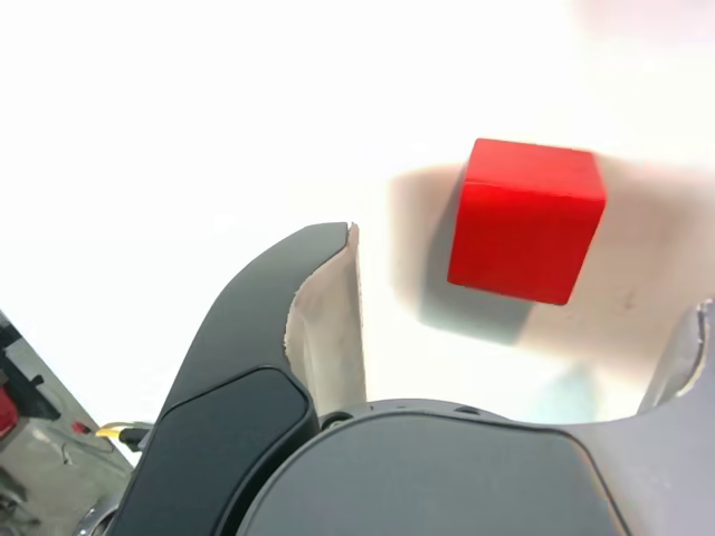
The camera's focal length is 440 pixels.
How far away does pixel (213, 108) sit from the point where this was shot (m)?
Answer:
approx. 0.19 m
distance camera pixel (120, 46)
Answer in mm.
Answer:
approx. 185 mm
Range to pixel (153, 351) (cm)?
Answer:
approx. 32 cm
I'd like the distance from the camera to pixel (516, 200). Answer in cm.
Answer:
approx. 12 cm
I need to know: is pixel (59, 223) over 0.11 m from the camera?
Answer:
yes
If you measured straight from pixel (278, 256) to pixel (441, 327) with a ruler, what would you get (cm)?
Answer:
approx. 14 cm
